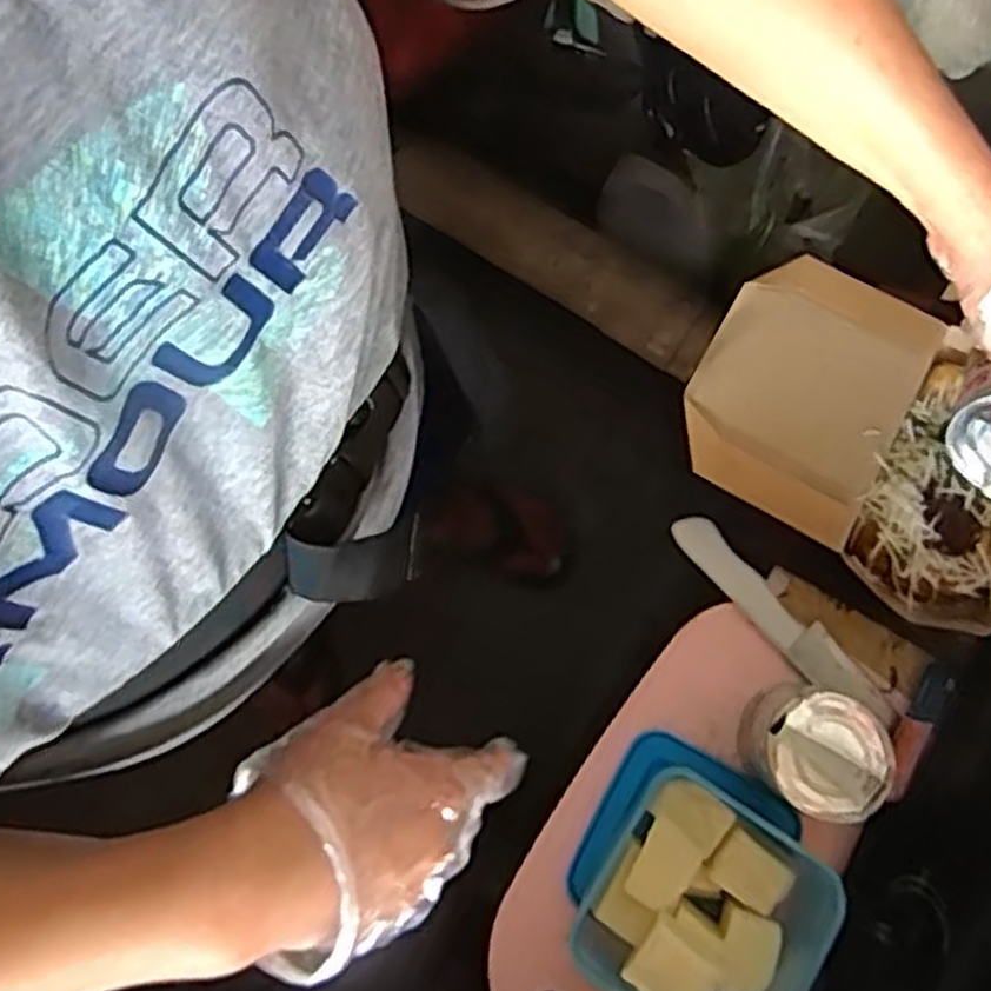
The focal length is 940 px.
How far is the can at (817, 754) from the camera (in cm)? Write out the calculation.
Endpoints: (740, 753), (894, 753)
True size ≈ 9.8 cm
Apparent size = 894 − 740 = 154 px
Distance = focal length × true size ÷ apparent size = 940 × 9.8 ÷ 154 = 59.8 cm
